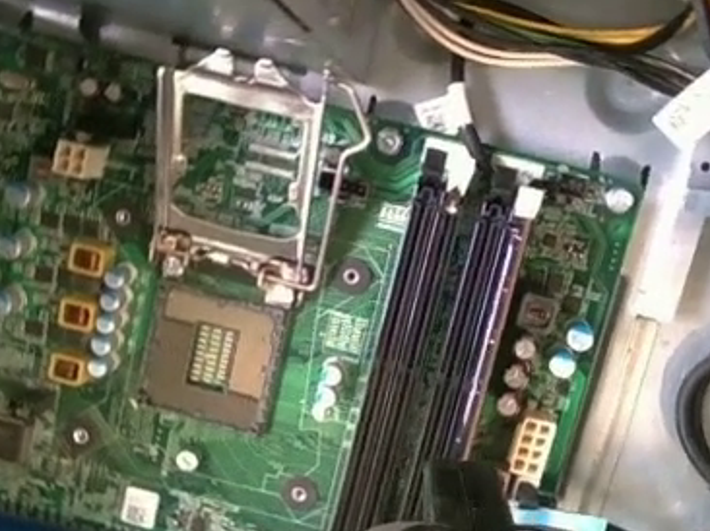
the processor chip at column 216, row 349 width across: 4.1cm.
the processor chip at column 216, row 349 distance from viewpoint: 24.6cm.
